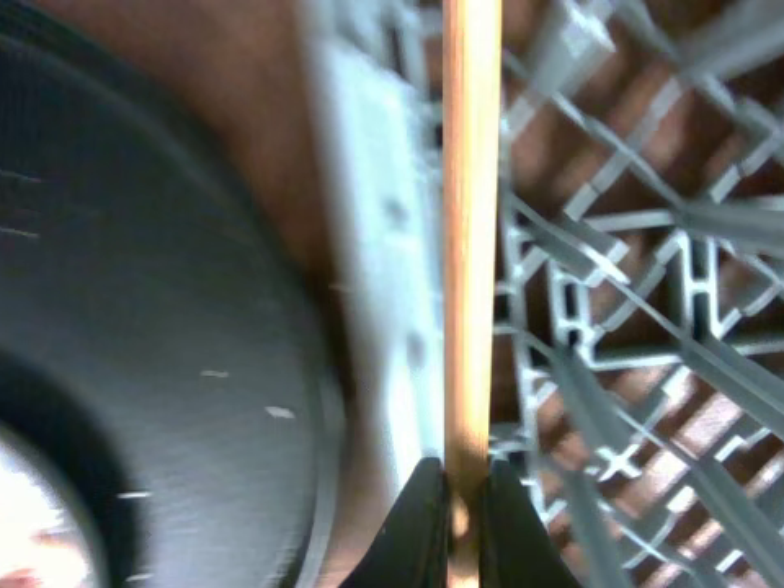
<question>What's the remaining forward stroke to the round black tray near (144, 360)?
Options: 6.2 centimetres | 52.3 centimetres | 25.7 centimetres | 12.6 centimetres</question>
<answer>12.6 centimetres</answer>
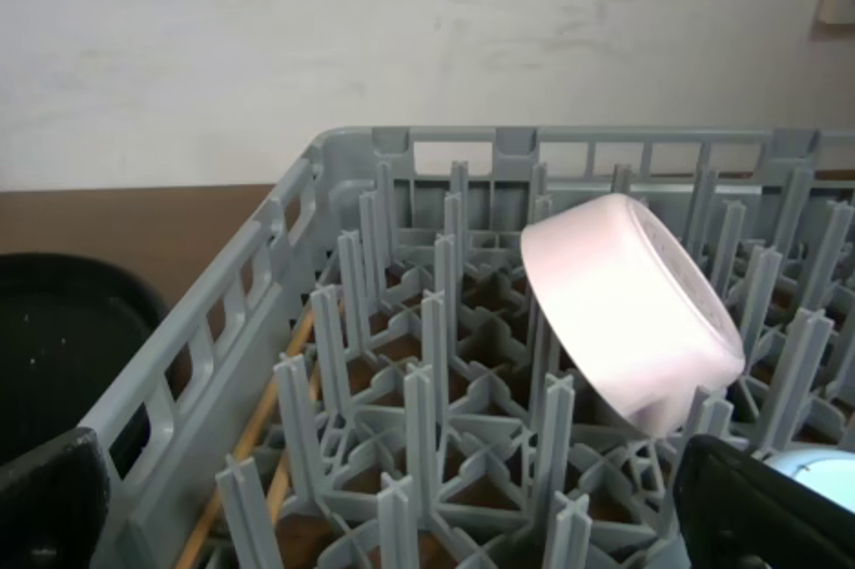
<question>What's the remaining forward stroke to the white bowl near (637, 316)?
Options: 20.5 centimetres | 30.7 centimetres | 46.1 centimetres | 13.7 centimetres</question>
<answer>13.7 centimetres</answer>
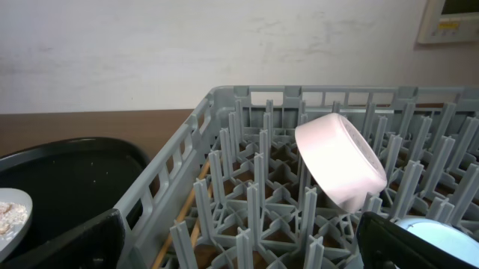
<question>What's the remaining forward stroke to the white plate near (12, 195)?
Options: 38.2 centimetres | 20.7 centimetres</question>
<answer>20.7 centimetres</answer>
